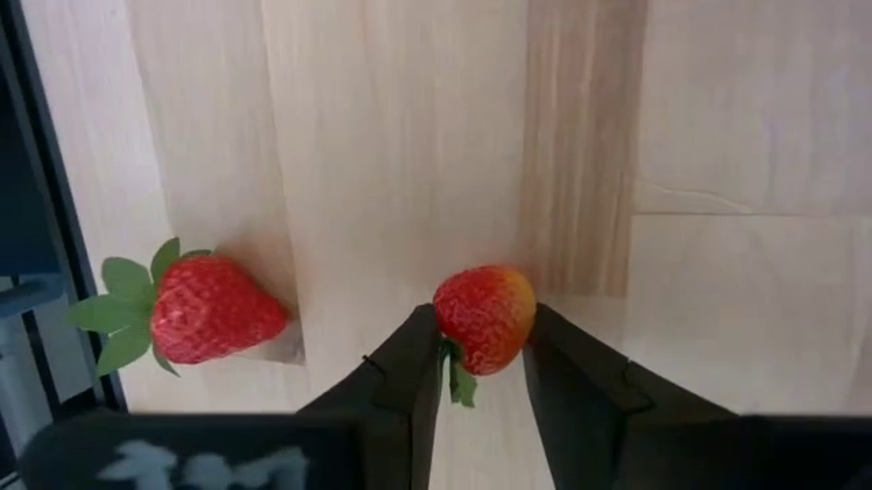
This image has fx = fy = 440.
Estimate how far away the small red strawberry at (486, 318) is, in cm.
9.6
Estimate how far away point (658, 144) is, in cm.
9.3
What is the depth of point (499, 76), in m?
0.100
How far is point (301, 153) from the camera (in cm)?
12.2
